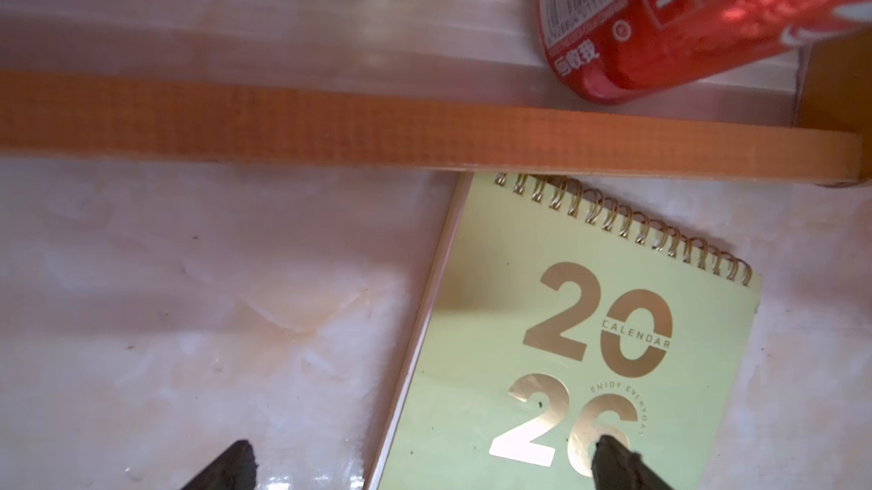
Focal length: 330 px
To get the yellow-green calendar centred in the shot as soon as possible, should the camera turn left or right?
right
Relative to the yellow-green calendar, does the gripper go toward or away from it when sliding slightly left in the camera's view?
away from
